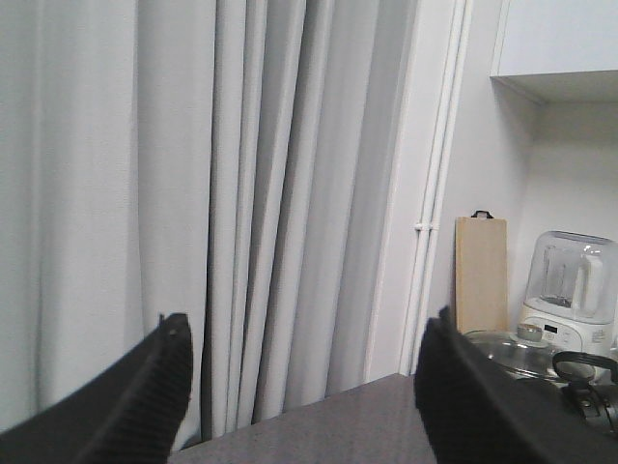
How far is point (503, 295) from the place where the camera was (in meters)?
1.430

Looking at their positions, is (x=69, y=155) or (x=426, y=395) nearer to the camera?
(x=426, y=395)

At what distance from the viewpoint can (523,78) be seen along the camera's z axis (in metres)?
1.292

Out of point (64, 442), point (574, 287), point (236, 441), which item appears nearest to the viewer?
point (64, 442)

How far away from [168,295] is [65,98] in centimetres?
30.1

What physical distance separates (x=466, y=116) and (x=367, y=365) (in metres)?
0.668

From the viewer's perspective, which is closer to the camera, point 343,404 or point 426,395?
point 426,395

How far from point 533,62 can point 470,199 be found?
384 millimetres

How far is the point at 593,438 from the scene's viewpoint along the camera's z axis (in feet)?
0.222

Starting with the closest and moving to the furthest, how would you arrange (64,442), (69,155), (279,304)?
(64,442), (69,155), (279,304)

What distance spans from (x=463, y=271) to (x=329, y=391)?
0.497 metres

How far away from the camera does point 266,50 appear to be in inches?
30.70

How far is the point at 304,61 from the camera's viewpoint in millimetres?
828

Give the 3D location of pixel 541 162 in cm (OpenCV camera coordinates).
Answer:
(73.8, -15.9, 153.0)

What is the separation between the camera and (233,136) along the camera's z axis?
0.718 metres

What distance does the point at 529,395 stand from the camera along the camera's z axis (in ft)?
0.266

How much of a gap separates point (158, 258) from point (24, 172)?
0.670ft

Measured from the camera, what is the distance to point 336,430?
827 mm

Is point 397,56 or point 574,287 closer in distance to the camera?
point 397,56

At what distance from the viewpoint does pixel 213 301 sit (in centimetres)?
74.3

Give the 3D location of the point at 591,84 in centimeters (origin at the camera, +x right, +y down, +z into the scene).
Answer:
(73.6, -33.4, 125.6)

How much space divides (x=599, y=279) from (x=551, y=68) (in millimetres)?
548

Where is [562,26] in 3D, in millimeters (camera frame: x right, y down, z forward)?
(630, -463, 1199)
